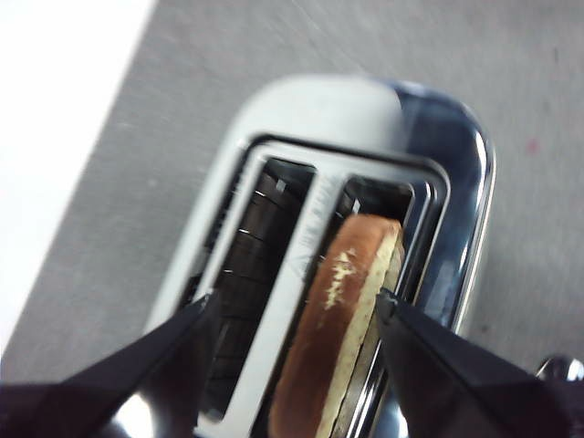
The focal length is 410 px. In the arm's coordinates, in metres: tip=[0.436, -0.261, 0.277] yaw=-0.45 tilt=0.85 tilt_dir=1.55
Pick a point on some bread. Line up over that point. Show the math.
Bread: at (363, 253)
Spot straight below the gripper: (326, 314)
Error right in the picture ~ 0.015 m
Error up in the picture ~ 0.023 m
Picture right, in the arm's axes = (cos(yaw), sin(yaw)) = (cos(-0.45), sin(-0.45)) = (0.900, -0.435)
Picture up, in the arm's axes = (-sin(yaw), cos(yaw)) = (0.435, 0.900)
Move = error right * picture right + error up * picture up = 0.015 * (0.900, -0.435) + 0.023 * (0.435, 0.900) = (0.024, 0.014) m
Goal = tip + move = (0.436, -0.261) + (0.024, 0.014) = (0.460, -0.247) m
Distance to move = sqrt(0.024**2 + 0.014**2) = 0.028 m
Lined up already (within 0.02 m)? 0.028 >= 0.02, so no
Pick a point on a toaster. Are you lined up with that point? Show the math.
Toaster: at (319, 150)
Spot straight below the gripper: (326, 314)
Error right in the picture ~ -0.017 m
Error up in the picture ~ 0.097 m
Picture right, in the arm's axes = (cos(yaw), sin(yaw)) = (cos(-0.45), sin(-0.45)) = (0.900, -0.435)
Picture up, in the arm's axes = (-sin(yaw), cos(yaw)) = (0.435, 0.900)
Move = error right * picture right + error up * picture up = -0.017 * (0.900, -0.435) + 0.097 * (0.435, 0.900) = (0.027, 0.095) m
Goal = tip + move = (0.436, -0.261) + (0.027, 0.095) = (0.463, -0.166) m
Distance to move = sqrt(0.027**2 + 0.095**2) = 0.099 m
Lined up (within 0.02 m)? 0.099 >= 0.02, so no
